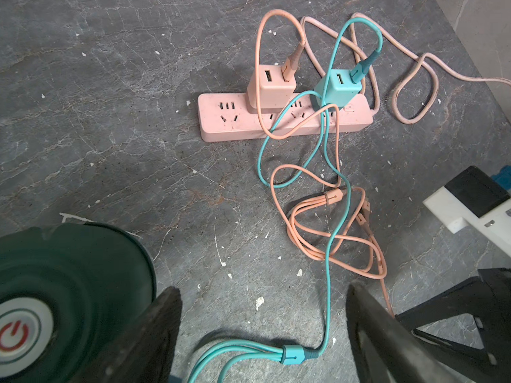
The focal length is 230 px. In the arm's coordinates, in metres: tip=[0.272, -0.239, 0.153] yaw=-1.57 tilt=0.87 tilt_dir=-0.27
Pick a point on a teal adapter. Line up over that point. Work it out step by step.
Teal adapter: pixel (337, 88)
Going straight down, the gripper lands at: (219, 279)
Error right in the picture ≈ 0.103 m
Error up in the picture ≈ 0.178 m
Picture right, in the arm's axes = (cos(yaw), sin(yaw)) = (cos(-1.57), sin(-1.57)) = (0.001, -1.000)
Picture up, in the arm's axes = (-sin(yaw), cos(yaw)) = (1.000, 0.001)
Move = error right × picture right + error up × picture up = 0.103 × (0.001, -1.000) + 0.178 × (1.000, 0.001) = (0.178, -0.103) m
Goal = tip + move = (0.272, -0.239) + (0.178, -0.103) = (0.450, -0.342) m
Length of the move = √(0.178² + (-0.103)²) = 0.206 m
Lined up before moving (within 0.02 m)? 0.206 ≥ 0.02, so no
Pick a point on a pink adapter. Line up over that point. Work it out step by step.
Pink adapter: pixel (271, 85)
Going straight down, the gripper lands at: (219, 279)
Error right in the picture ≈ 0.027 m
Error up in the picture ≈ 0.161 m
Picture right, in the arm's axes = (cos(yaw), sin(yaw)) = (cos(-1.57), sin(-1.57)) = (0.001, -1.000)
Picture up, in the arm's axes = (-sin(yaw), cos(yaw)) = (1.000, 0.001)
Move = error right × picture right + error up × picture up = 0.027 × (0.001, -1.000) + 0.161 × (1.000, 0.001) = (0.161, -0.027) m
Goal = tip + move = (0.272, -0.239) + (0.161, -0.027) = (0.433, -0.266) m
Length of the move = √(0.161² + (-0.027)²) = 0.163 m
Lined up before moving (within 0.02 m)? 0.163 ≥ 0.02, so no
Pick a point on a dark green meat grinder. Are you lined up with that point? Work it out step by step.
Dark green meat grinder: pixel (64, 266)
Going straight down, the gripper lands at: (219, 279)
Error right in the picture ≈ -0.085 m
Error up in the picture ≈ 0.012 m
Picture right, in the arm's axes = (cos(yaw), sin(yaw)) = (cos(-1.57), sin(-1.57)) = (0.001, -1.000)
Picture up, in the arm's axes = (-sin(yaw), cos(yaw)) = (1.000, 0.001)
Move = error right × picture right + error up × picture up = -0.085 × (0.001, -1.000) + 0.012 × (1.000, 0.001) = (0.012, 0.085) m
Goal = tip + move = (0.272, -0.239) + (0.012, 0.085) = (0.284, -0.154) m
Length of the move = √(0.012² + 0.085²) = 0.086 m
Lined up (within 0.02 m)? 0.086 ≥ 0.02, so no
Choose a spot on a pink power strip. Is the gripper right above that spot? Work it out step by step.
Pink power strip: pixel (286, 122)
Going straight down, the gripper lands at: (219, 279)
Error right in the picture ≈ 0.062 m
Error up in the picture ≈ 0.157 m
Picture right, in the arm's axes = (cos(yaw), sin(yaw)) = (cos(-1.57), sin(-1.57)) = (0.001, -1.000)
Picture up, in the arm's axes = (-sin(yaw), cos(yaw)) = (1.000, 0.001)
Move = error right × picture right + error up × picture up = 0.062 × (0.001, -1.000) + 0.157 × (1.000, 0.001) = (0.157, -0.062) m
Goal = tip + move = (0.272, -0.239) + (0.157, -0.062) = (0.429, -0.301) m
Length of the move = √(0.157² + (-0.062)²) = 0.169 m
Lined up (within 0.02 m)? 0.169 ≥ 0.02, so no
